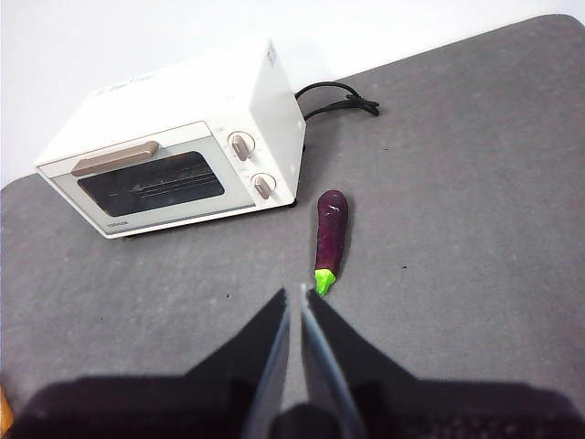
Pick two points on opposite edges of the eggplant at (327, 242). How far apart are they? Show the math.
True size ≈ 3.4 cm
Edge pixels: (317, 242), (343, 243)
Apparent size = √((343 − 317)² + (243 − 242)²) = 26 px
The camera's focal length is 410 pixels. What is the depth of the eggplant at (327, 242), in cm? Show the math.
Distance from the camera = focal length × true size / apparent size = 410 × 3.4 / 26 = 53.6 cm
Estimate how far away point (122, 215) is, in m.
0.68
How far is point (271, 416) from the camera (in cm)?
9.5
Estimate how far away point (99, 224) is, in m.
0.70
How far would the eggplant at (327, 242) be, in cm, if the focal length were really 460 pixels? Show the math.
Distance from the camera = focal length × true size / apparent size = 460 × 3.4 / 26 = 60.2 cm
